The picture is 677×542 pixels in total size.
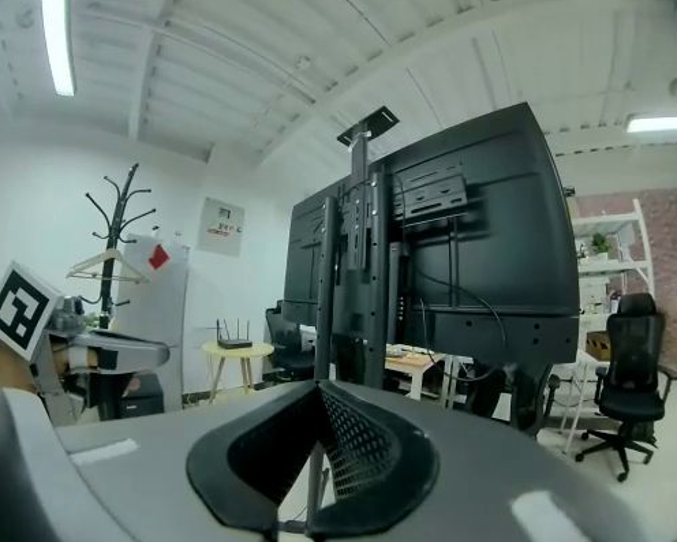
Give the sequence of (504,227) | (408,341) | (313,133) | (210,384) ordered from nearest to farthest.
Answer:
(504,227) → (408,341) → (210,384) → (313,133)

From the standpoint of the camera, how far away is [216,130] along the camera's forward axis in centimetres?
182.8

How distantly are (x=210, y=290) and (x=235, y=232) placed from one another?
689 millimetres

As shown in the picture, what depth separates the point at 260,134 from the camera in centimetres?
199.9

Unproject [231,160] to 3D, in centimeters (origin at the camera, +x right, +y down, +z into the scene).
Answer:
(-125.1, -134.6, 211.2)

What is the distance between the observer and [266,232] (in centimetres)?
240.7

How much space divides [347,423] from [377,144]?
264.0 cm

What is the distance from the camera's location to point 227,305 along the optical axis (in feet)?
6.473

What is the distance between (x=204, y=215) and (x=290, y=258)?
145.4 cm

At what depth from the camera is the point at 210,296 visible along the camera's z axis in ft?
6.069

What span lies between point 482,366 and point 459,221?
1082 millimetres

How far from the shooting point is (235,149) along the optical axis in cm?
215.5

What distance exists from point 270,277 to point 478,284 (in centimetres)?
226.7

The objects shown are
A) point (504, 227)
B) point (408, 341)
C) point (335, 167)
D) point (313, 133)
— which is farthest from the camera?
point (335, 167)

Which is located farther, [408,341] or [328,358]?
[328,358]

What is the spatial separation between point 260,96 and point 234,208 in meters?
1.192

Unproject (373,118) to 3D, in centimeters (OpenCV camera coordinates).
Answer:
(14.2, -58.3, 69.1)

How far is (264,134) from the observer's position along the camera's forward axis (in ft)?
6.595

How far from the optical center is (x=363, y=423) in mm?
71

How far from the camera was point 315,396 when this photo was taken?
0.094 meters

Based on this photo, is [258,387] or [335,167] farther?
[335,167]

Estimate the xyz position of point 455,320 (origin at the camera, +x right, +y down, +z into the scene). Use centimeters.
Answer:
(28.3, 11.5, 46.0)

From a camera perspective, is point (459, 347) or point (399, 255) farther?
point (399, 255)
